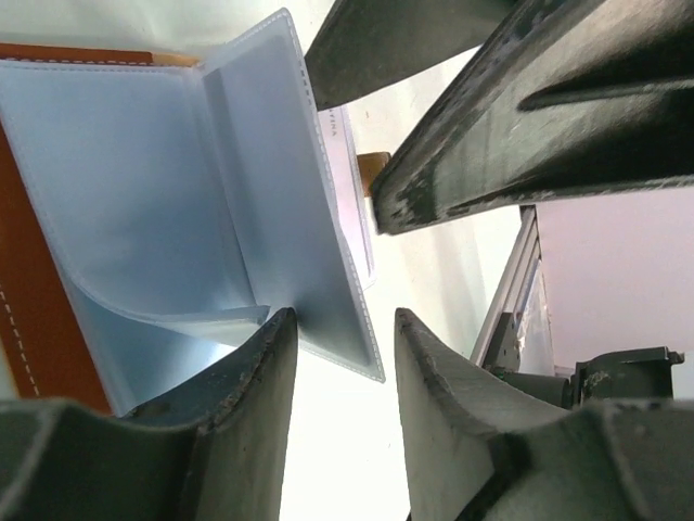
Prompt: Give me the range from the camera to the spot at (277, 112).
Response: About 0.120 m.

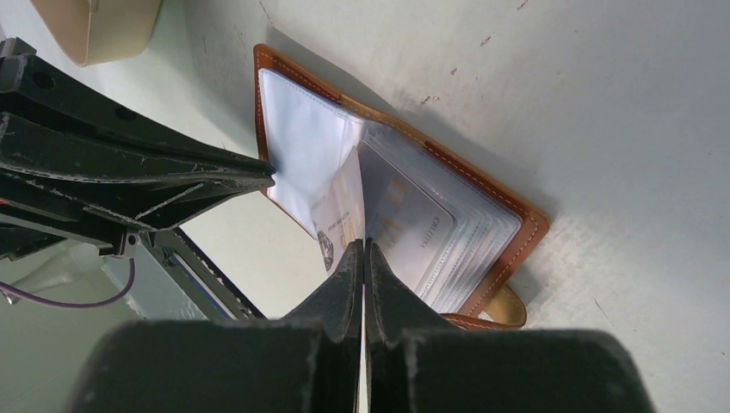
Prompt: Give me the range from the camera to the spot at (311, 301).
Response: About 0.087 m.

